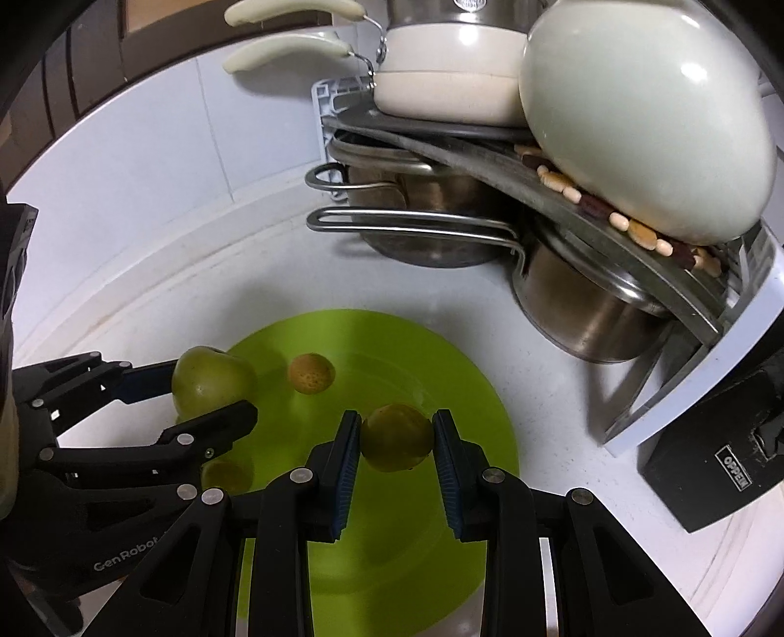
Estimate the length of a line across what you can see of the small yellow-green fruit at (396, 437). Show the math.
Real span ≈ 2.6 cm
Opposite edges: (391, 403), (402, 470)
Span in the image = √((402 - 391)² + (470 - 403)²) = 68 px
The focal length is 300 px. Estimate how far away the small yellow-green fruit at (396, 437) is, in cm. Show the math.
Distance from the camera = focal length · real span / span in the image = 300 · 2.6 / 68 = 11.5 cm
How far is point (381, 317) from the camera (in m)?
0.213
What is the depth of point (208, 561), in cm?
4.0
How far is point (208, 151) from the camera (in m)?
0.241
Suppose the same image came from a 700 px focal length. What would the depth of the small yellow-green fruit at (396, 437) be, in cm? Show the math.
Distance from the camera = focal length · real span / span in the image = 700 · 2.6 / 68 = 26.8 cm
